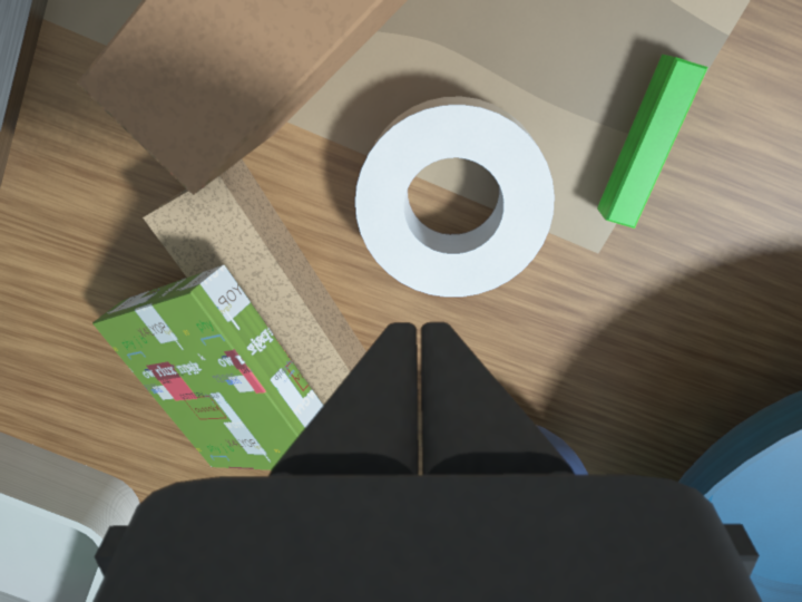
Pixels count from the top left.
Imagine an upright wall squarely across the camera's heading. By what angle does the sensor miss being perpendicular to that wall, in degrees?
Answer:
26 deg
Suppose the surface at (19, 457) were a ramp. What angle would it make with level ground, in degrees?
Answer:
90 deg
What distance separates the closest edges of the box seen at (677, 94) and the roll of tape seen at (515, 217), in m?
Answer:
0.02 meters
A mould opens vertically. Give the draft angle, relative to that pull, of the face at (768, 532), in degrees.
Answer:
90 deg
